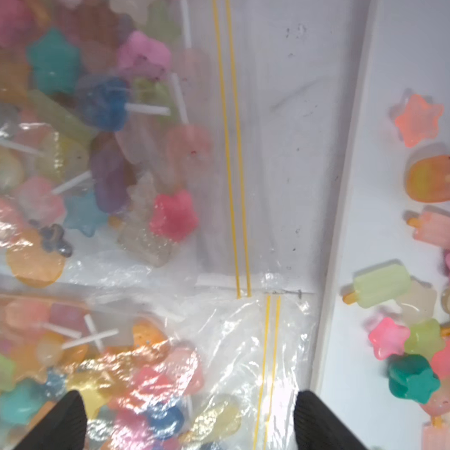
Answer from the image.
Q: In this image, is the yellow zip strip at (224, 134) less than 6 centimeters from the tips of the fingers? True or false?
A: False
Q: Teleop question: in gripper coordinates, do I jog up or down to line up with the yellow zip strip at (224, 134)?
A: Up.
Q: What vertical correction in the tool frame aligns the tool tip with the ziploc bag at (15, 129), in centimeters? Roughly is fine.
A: Up by 7 centimeters.
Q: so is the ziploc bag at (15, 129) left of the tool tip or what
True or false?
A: True
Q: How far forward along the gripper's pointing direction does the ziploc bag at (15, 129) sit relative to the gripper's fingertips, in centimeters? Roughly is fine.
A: Approximately 7 centimeters.
